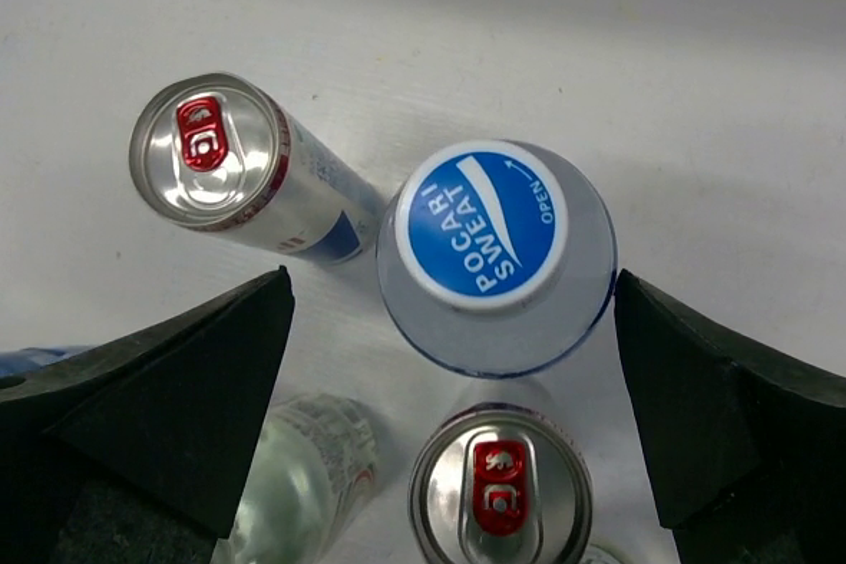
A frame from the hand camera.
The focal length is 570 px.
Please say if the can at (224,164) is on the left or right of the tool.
That's left.
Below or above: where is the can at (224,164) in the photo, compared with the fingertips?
The can at (224,164) appears above the fingertips in the photo.
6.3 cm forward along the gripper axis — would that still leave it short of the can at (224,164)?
no
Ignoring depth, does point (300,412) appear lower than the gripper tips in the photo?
Yes.
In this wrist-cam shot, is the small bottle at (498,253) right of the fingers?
yes
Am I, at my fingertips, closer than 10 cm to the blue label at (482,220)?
yes
